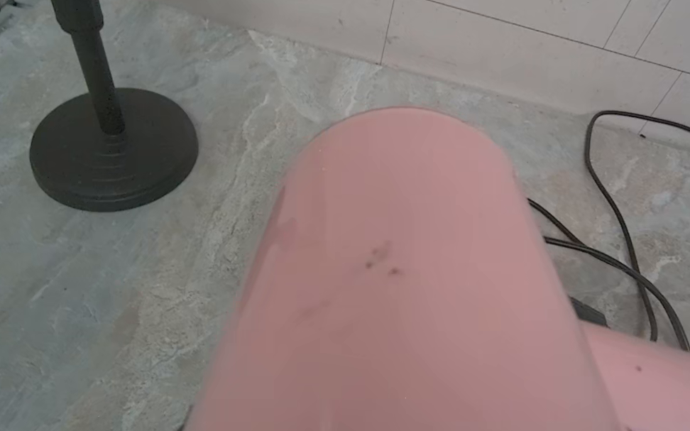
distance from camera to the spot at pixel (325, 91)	0.458 m
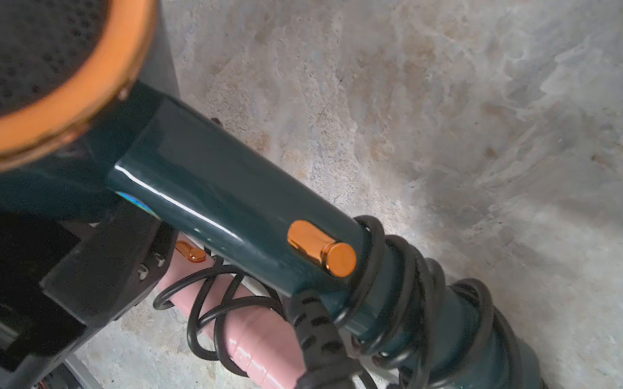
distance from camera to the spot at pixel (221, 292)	0.184 m
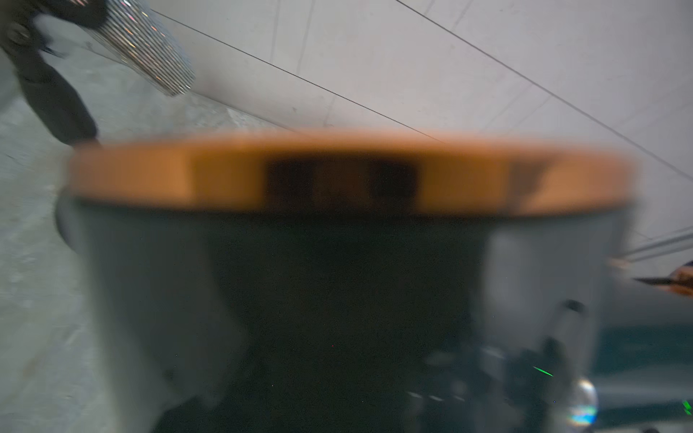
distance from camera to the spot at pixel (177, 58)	0.180 m
